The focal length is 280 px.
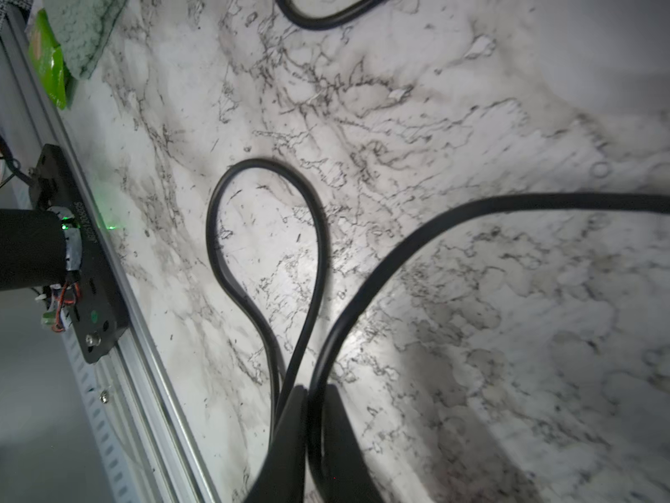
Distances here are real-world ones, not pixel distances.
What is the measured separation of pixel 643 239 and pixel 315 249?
11.9cm

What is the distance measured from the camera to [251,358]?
0.551 feet

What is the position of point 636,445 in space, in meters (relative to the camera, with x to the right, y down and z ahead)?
(0.097, 0.059, 0.100)

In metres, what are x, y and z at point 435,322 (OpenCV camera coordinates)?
(0.042, 0.028, 0.124)

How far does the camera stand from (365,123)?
132mm

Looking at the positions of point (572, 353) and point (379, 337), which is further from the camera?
point (379, 337)

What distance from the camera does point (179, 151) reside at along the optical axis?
0.188 meters

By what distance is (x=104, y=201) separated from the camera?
0.232m

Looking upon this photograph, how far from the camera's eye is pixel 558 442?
4.26 inches

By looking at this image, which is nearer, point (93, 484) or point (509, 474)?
point (509, 474)

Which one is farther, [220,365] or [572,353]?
[220,365]

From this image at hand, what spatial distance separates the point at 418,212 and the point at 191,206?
148mm

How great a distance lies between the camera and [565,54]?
10.0cm

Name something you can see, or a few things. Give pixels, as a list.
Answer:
- black cord [403,244]

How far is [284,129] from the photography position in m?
0.151

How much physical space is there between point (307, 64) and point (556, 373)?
16.6cm

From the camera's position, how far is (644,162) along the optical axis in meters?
0.095
